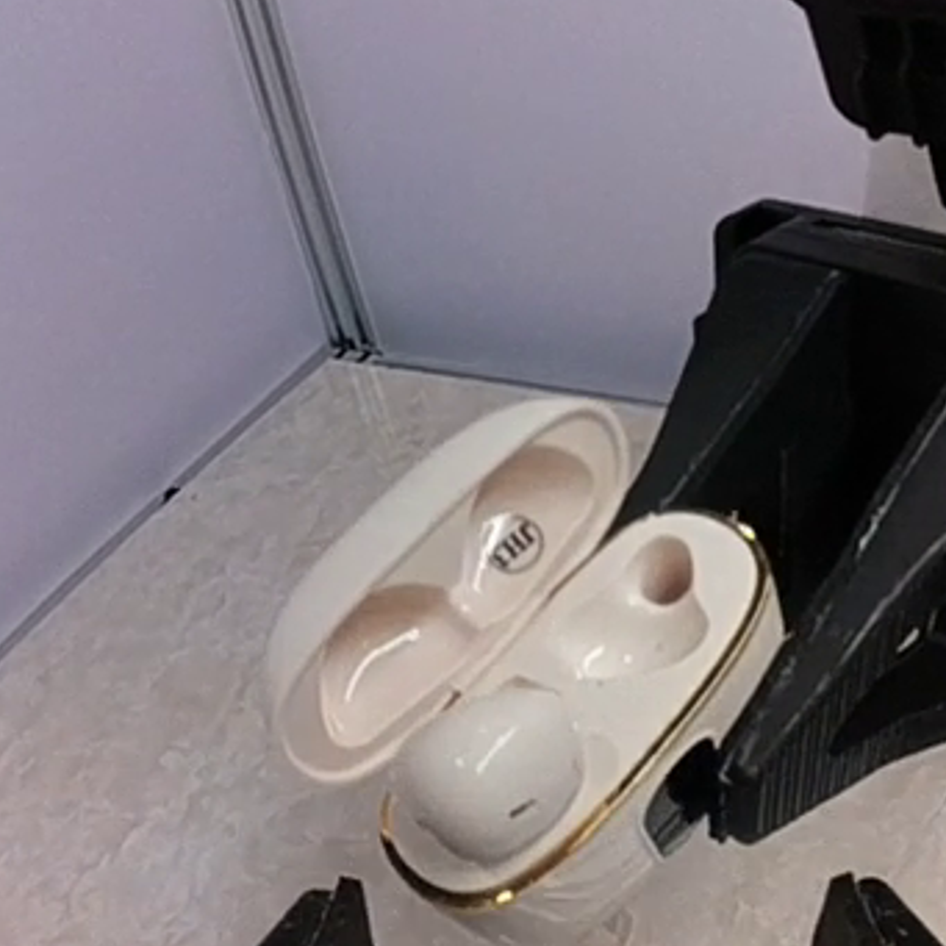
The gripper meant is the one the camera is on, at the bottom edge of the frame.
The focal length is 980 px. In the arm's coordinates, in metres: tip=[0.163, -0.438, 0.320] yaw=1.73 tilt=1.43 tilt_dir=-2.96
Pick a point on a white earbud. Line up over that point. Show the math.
White earbud: at (495, 769)
Where the gripper would land: (592, 930)
Offset right in the image ~ -0.006 m
Offset up in the image ~ 0.006 m
Image right, in the arm's axes = (cos(yaw), sin(yaw)) = (cos(1.73), sin(1.73)) = (-0.159, 0.987)
Image up, in the arm's axes = (-sin(yaw), cos(yaw)) = (-0.987, -0.159)
Move = offset right * image right + offset up * image up = -0.006 * (-0.159, 0.987) + 0.006 * (-0.987, -0.159) = (-0.005, -0.007) m
Goal = tip + move = (0.163, -0.438) + (-0.005, -0.007) = (0.158, -0.445) m
Length of the move = sqrt((-0.005)**2 + (-0.007)**2) = 0.009 m
Lined up to begin with (within 0.02 m)? 0.009 < 0.02, so yes
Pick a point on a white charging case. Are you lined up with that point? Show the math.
White charging case: at (475, 583)
Where the gripper would land: (592, 930)
Offset right in the image ~ -0.009 m
Offset up in the image ~ 0.030 m
Image right, in the arm's axes = (cos(yaw), sin(yaw)) = (cos(1.73), sin(1.73)) = (-0.159, 0.987)
Image up, in the arm's axes = (-sin(yaw), cos(yaw)) = (-0.987, -0.159)
Move = offset right * image right + offset up * image up = -0.009 * (-0.159, 0.987) + 0.030 * (-0.987, -0.159) = (-0.028, -0.014) m
Goal = tip + move = (0.163, -0.438) + (-0.028, -0.014) = (0.135, -0.452) m
Length of the move = sqrt((-0.028)**2 + (-0.014)**2) = 0.031 m
Lined up (within 0.02 m)? 0.031 >= 0.02, so no
